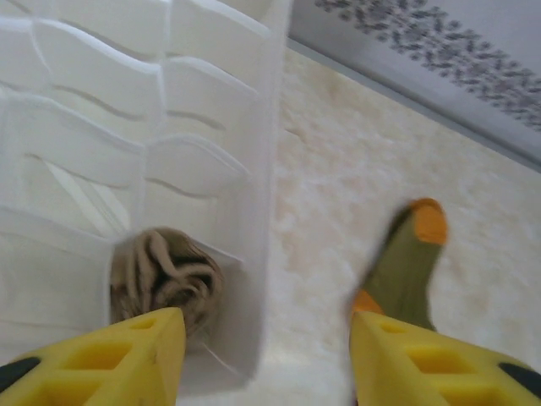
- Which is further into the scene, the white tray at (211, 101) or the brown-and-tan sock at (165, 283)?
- The white tray.
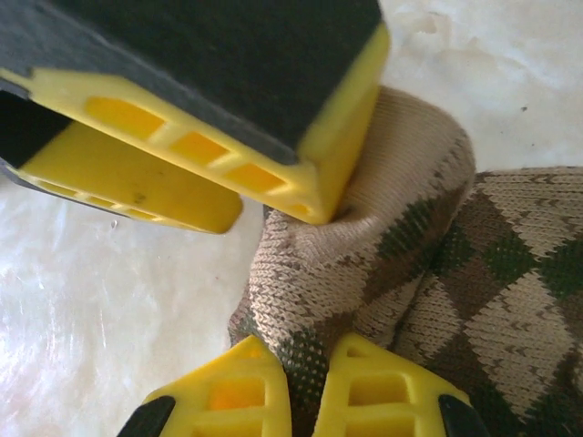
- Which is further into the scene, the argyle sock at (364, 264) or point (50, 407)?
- Point (50, 407).
